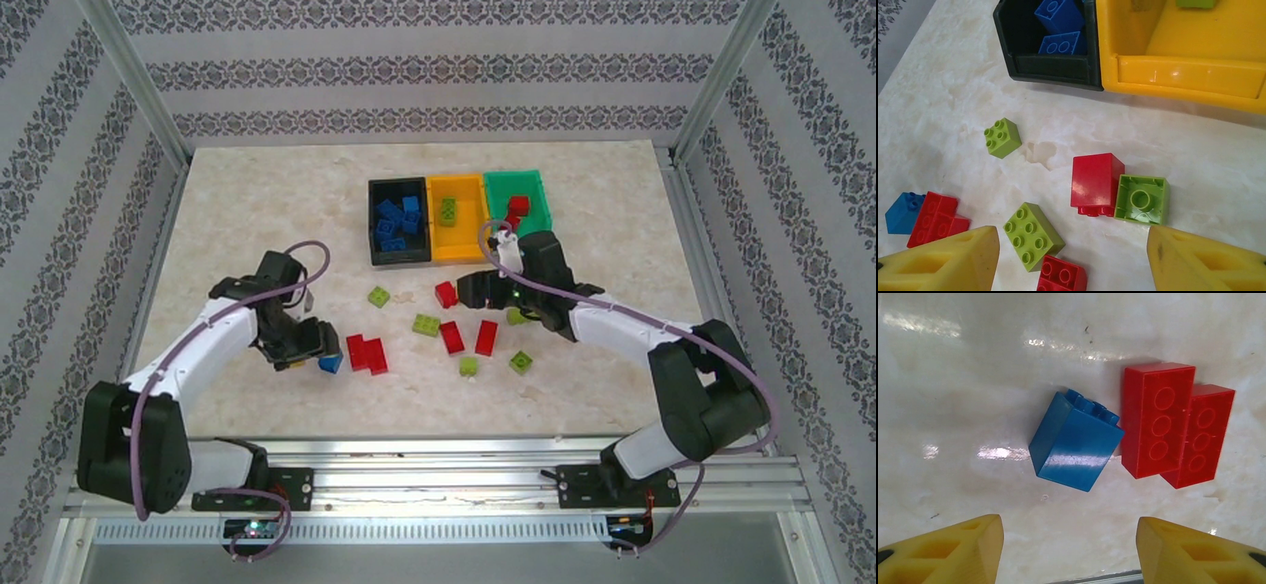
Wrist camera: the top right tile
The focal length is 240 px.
(1) Check whether the lime six-stud brick near (1032,235) measures more than 8 cm from side to side. Answer yes or no.
Solution: no
